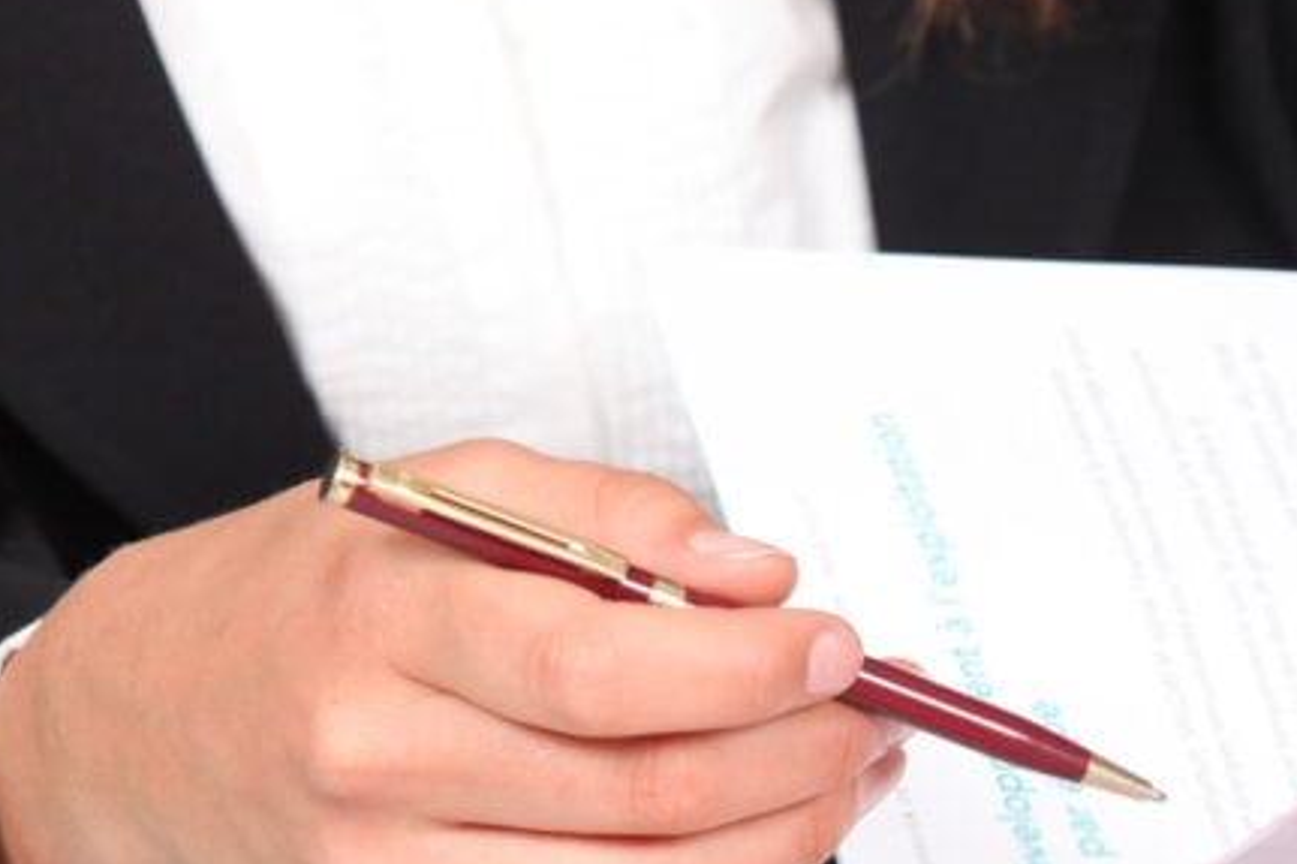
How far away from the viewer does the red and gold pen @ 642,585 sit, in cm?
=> 81.4
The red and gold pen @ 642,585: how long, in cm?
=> 12.5
